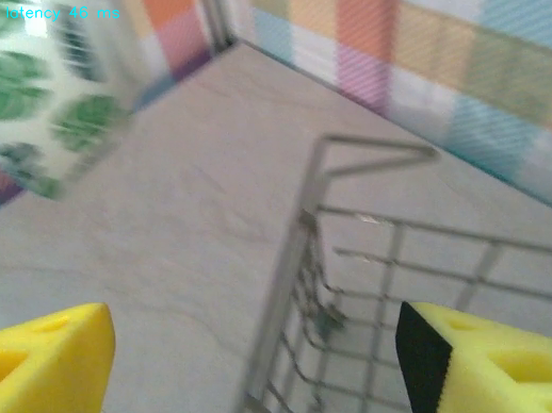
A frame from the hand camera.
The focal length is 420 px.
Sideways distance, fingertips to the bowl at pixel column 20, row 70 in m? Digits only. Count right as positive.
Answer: -0.076
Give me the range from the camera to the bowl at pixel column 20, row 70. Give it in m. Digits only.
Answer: 0.134
